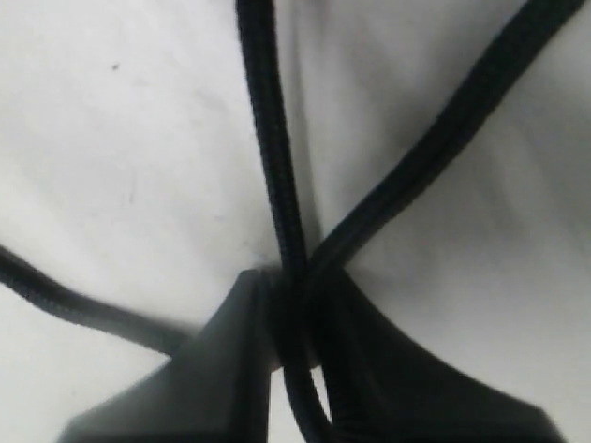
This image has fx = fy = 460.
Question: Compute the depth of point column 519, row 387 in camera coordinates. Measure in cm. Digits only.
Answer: 12.8

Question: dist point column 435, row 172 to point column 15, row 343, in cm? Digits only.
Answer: 14.6

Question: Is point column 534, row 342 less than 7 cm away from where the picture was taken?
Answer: No.

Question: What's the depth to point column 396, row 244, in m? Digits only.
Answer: 0.111

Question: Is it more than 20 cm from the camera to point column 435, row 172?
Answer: No.

